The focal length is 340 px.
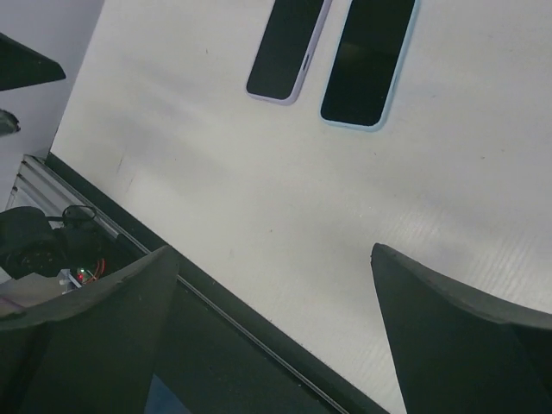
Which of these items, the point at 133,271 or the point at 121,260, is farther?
the point at 121,260

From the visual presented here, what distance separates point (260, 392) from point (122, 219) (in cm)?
33.5

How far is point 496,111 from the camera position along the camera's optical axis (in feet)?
1.020

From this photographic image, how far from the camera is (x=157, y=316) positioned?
12.3 cm

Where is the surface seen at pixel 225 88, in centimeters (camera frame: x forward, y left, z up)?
(46.0, 7.1, 16.9)

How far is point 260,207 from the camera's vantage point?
0.418m

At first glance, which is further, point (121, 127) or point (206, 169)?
point (121, 127)

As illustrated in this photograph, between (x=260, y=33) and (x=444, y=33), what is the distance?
225mm

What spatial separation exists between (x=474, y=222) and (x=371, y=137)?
132mm

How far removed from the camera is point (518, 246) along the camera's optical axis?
29.4 cm

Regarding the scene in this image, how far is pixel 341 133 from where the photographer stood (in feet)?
1.242

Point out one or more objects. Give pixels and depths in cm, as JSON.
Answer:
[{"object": "phone", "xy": [289, 47], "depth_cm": 41.2}, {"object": "case", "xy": [371, 60], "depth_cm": 36.4}]

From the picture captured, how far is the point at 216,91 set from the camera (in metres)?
0.468

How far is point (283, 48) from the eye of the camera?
41.6 cm

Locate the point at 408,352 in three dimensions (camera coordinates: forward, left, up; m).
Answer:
(0.109, -0.043, -0.046)

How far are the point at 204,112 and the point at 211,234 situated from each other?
0.172 meters

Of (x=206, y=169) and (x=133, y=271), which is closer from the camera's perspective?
(x=133, y=271)

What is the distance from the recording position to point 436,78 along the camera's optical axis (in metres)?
0.338
